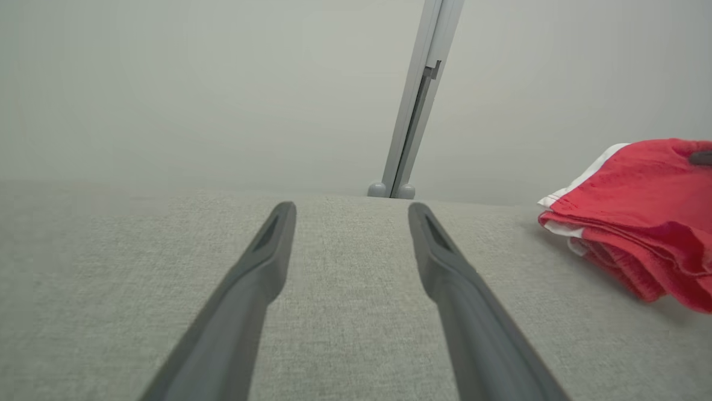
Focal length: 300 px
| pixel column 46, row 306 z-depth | 16.3 cm |
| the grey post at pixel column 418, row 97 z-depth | 58.5 cm |
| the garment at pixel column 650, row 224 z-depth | 22.9 cm |
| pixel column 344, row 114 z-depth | 56.1 cm |
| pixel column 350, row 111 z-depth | 56.0 cm |
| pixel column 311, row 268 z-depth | 22.0 cm |
